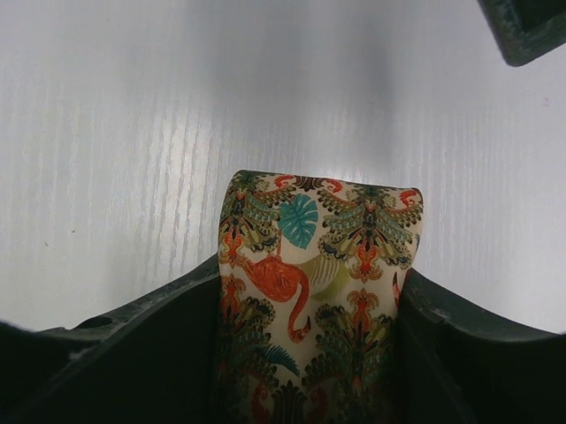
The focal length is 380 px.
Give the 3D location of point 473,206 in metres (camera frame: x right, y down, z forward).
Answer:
(0.079, -0.002, 0.152)

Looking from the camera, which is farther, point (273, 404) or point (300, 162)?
point (300, 162)

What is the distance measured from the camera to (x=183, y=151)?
0.157 m

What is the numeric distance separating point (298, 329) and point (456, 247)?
87 mm

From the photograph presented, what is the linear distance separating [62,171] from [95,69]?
43 millimetres

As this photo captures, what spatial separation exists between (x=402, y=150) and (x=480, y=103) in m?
0.039

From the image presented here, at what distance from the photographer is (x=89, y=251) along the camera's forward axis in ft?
0.512

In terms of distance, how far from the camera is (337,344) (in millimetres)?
97

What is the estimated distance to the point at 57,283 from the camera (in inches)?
6.14

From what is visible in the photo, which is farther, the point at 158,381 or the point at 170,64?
the point at 170,64

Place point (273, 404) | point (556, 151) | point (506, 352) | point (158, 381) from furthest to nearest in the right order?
point (556, 151), point (273, 404), point (158, 381), point (506, 352)

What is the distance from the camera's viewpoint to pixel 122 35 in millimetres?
159

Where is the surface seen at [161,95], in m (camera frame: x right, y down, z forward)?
(-0.049, -0.047, 0.158)

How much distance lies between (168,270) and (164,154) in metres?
0.047

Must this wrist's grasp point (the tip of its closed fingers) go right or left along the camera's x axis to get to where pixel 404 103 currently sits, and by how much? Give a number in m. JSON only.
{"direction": "right", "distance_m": 0.041}

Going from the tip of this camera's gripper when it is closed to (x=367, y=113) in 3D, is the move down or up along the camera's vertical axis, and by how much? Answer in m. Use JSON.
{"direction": "up", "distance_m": 0.058}

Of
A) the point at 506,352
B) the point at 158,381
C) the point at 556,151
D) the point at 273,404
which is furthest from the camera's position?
the point at 556,151

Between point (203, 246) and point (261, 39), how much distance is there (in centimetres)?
8.8

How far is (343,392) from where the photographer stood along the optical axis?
95mm

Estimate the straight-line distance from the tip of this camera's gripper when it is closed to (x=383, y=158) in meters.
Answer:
0.051

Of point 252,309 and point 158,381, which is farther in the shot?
point 252,309

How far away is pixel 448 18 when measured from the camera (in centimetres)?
15.6

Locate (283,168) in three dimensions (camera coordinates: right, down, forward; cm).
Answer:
(0.1, -1.8, 15.5)

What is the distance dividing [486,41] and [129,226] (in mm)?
167

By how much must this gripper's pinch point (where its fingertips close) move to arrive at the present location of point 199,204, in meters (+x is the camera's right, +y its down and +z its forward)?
(-0.042, -0.021, 0.007)

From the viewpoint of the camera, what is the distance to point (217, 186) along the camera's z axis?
0.511 feet

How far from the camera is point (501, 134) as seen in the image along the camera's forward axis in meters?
0.153
